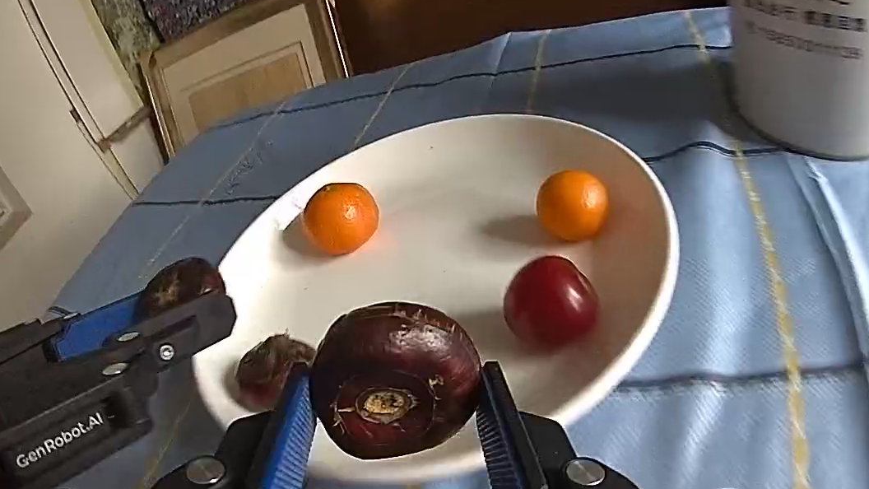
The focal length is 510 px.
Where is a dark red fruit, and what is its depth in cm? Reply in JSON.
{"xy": [551, 305], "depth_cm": 19.1}
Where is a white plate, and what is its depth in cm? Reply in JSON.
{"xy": [456, 187], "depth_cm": 32.9}
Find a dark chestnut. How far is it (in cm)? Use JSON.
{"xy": [396, 372], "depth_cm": 11.3}
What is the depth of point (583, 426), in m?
0.185
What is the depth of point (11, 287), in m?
1.004
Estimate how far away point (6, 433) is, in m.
0.084
